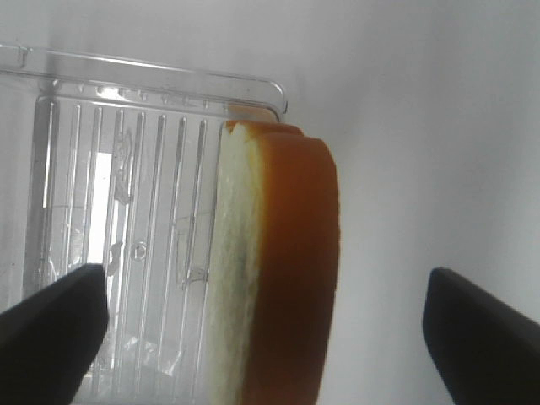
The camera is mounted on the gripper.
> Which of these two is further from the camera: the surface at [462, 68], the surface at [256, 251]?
The surface at [462, 68].
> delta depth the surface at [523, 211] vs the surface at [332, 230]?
15.2 cm.
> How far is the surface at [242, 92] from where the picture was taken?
19.9 cm.
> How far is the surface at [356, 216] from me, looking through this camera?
25.0 cm.
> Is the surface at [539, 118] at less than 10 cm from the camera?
No.
